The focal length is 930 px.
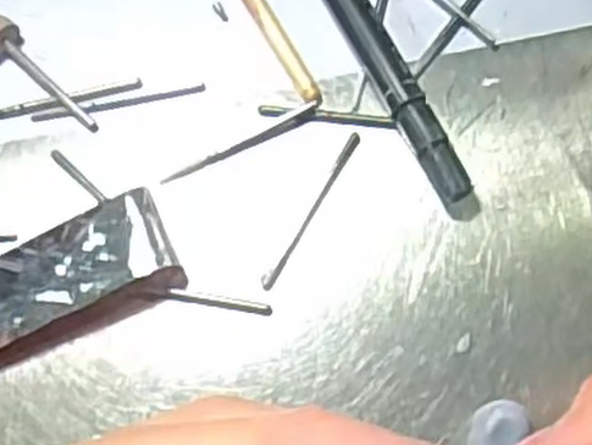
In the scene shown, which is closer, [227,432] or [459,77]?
[227,432]

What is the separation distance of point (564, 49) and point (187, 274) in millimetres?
112

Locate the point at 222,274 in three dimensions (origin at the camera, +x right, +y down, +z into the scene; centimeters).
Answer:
(-1.7, 1.2, 22.3)

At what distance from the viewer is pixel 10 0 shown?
0.25 metres

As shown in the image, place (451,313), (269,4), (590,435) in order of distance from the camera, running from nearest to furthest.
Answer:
(590,435) → (451,313) → (269,4)

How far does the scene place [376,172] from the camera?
0.748 feet

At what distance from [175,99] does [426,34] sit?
0.220 ft

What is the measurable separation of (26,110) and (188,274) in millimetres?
62

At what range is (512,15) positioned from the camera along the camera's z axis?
0.24 metres

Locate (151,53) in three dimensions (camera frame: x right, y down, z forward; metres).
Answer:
(-0.037, -0.044, 0.242)

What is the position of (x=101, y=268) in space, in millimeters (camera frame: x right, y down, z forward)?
(-43, 10, 212)

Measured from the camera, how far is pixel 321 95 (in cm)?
23.5

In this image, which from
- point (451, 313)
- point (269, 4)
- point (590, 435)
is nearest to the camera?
point (590, 435)

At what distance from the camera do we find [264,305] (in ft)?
0.72

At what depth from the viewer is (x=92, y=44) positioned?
0.799 ft

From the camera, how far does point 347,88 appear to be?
0.24 metres

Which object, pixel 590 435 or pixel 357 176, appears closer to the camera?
pixel 590 435

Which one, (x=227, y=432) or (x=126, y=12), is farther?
(x=126, y=12)

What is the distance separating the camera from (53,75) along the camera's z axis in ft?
0.79

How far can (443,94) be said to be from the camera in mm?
233

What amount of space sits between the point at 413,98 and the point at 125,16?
81 mm

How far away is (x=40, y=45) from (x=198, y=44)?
1.59 inches

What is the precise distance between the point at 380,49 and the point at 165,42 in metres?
0.06
